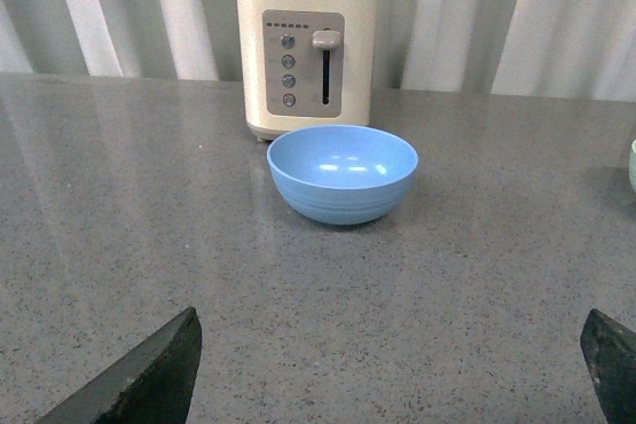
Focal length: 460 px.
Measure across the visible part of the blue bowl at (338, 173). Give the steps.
Real span: about 11.5 cm
Edges: (272, 174), (414, 174)
Apparent span = 414 - 272 = 142 px
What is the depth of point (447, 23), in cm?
72.0
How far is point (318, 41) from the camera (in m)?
0.45
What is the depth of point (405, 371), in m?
0.27
